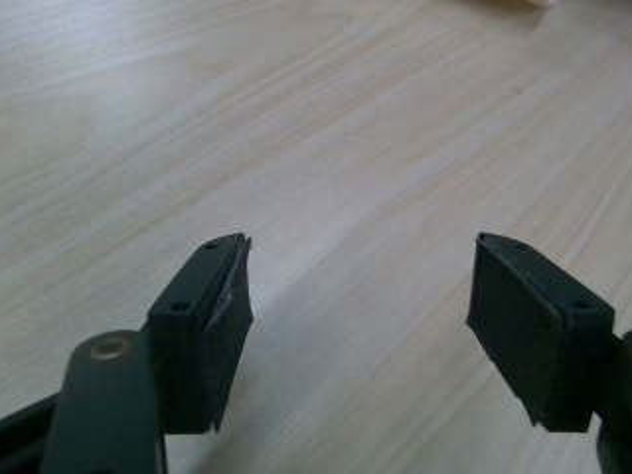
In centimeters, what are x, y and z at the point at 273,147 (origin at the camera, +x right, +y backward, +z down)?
(-1.7, -17.2, -3.6)

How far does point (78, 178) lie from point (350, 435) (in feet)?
0.409

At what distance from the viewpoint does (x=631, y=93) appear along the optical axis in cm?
23.4

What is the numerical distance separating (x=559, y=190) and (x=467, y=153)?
4.4 centimetres

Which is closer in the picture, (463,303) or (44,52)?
(463,303)

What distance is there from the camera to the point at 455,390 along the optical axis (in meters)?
0.137

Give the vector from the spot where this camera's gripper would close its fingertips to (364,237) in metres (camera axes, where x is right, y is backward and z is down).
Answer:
(0.007, -0.045, -0.007)

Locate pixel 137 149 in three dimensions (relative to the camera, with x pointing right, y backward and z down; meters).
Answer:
(-0.067, -0.160, -0.033)

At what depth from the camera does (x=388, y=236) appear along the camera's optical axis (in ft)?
0.527

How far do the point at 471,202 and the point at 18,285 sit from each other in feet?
0.535

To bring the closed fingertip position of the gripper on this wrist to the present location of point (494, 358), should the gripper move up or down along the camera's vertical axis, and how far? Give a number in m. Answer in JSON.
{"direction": "down", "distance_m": 0.019}

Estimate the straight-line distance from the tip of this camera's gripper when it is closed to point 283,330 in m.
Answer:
0.039

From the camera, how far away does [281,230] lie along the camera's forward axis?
154mm

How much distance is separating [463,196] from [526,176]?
36 millimetres

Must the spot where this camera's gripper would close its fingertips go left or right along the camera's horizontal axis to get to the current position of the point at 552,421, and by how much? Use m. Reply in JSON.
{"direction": "right", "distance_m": 0.031}

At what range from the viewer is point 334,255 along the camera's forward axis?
0.153m

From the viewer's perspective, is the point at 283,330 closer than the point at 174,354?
No

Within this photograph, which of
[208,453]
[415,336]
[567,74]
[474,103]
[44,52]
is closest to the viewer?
[208,453]

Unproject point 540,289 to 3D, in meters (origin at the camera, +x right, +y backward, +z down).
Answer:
(0.040, -0.076, 0.009)

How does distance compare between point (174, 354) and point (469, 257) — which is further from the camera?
point (469, 257)

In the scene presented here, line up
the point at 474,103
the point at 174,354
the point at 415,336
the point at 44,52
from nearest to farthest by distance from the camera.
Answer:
the point at 174,354 < the point at 415,336 < the point at 44,52 < the point at 474,103

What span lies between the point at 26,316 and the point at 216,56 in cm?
13.0

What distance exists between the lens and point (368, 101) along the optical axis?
194 mm

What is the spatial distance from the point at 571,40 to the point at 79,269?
283 mm

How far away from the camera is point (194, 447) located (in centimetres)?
11.7

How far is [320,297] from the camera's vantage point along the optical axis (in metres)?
0.145

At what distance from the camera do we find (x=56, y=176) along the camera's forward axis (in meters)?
0.149
